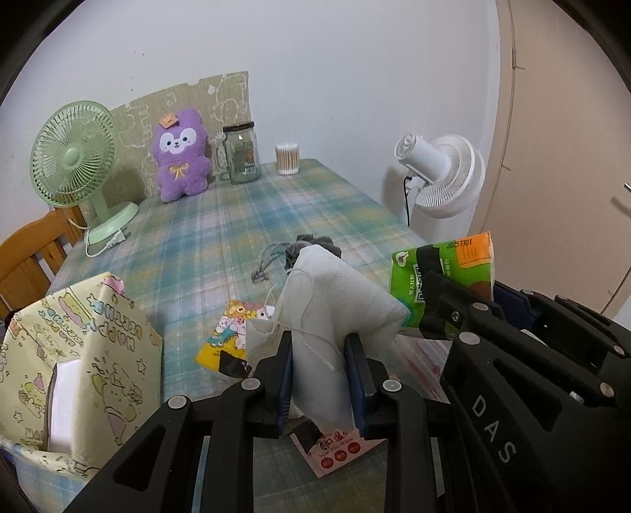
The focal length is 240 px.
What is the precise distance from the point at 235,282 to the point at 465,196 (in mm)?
622

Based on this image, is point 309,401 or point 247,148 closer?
point 309,401

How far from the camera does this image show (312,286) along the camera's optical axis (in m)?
0.114

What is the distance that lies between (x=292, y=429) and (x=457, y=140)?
805 millimetres

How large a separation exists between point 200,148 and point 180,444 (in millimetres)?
577

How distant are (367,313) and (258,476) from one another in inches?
5.51

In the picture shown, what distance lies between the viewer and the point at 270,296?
256 mm

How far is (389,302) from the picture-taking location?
121mm

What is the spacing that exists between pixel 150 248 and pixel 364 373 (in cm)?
40.2

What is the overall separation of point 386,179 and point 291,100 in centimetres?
43.7

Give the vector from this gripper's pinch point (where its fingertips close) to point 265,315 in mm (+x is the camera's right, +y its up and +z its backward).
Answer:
(-45, 1, -72)

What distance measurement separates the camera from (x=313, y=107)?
1.810ft

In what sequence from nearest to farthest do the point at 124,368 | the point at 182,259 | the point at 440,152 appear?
the point at 124,368 → the point at 182,259 → the point at 440,152

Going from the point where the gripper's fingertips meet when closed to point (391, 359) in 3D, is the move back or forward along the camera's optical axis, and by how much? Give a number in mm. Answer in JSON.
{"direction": "forward", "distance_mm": 67}

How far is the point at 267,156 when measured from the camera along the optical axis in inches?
23.69

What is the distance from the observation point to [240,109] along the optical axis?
48.9 cm

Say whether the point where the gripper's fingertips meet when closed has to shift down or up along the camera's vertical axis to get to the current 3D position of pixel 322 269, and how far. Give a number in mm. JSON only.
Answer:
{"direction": "up", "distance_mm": 38}

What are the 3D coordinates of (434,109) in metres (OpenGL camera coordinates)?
(0.422, 0.606, -0.657)

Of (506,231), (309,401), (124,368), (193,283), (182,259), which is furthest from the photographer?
(506,231)

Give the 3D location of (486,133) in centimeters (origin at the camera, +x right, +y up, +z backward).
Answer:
(77.9, 66.0, -78.0)

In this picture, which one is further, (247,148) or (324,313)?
(247,148)

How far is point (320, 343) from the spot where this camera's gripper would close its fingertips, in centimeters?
3.2

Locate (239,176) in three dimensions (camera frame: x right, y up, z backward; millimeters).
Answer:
(-178, 226, -500)

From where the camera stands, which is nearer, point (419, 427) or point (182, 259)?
point (419, 427)

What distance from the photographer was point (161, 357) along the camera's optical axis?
7.62 inches

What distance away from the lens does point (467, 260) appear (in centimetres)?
10.4

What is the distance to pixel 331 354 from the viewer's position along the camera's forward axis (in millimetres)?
99
